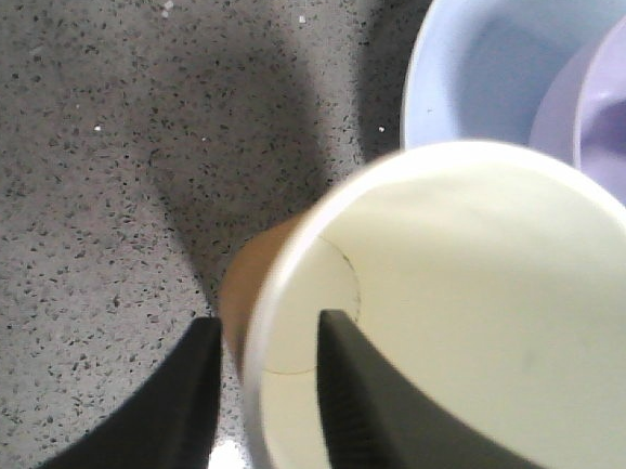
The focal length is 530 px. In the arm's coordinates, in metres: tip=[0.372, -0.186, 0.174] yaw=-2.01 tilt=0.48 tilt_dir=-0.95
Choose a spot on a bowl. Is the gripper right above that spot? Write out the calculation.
Bowl: at (590, 134)
Where the gripper would land: (237, 321)
Offset right in the picture ~ 0.180 m
Offset up in the picture ~ 0.073 m
Picture right, in the arm's axes = (cos(yaw), sin(yaw)) = (cos(-2.01), sin(-2.01)) = (-0.425, -0.905)
Picture up, in the arm's axes = (-sin(yaw), cos(yaw)) = (0.905, -0.425)
Move = offset right * picture right + offset up * picture up = 0.180 * (-0.425, -0.905) + 0.073 * (0.905, -0.425) = (-0.010, -0.194) m
New position = tip + move = (0.372, -0.186) + (-0.010, -0.194) = (0.362, -0.380) m
Distance to move = sqrt((-0.010)**2 + (-0.194)**2) = 0.194 m
Lined up (within 0.02 m)? 0.194 >= 0.02, so no
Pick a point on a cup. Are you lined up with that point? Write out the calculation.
Cup: at (472, 256)
Where the gripper would land: (237, 321)
Offset right in the picture ~ 0.057 m
Offset up in the picture ~ 0.020 m
Picture right, in the arm's axes = (cos(yaw), sin(yaw)) = (cos(-2.01), sin(-2.01)) = (-0.425, -0.905)
Picture up, in the arm's axes = (-sin(yaw), cos(yaw)) = (0.905, -0.425)
Move = offset right * picture right + offset up * picture up = 0.057 * (-0.425, -0.905) + 0.020 * (0.905, -0.425) = (-0.006, -0.060) m
New position = tip + move = (0.372, -0.186) + (-0.006, -0.060) = (0.366, -0.246) m
Distance to move = sqrt((-0.006)**2 + (-0.060)**2) = 0.060 m
Lined up (within 0.02 m)? 0.060 >= 0.02, so no
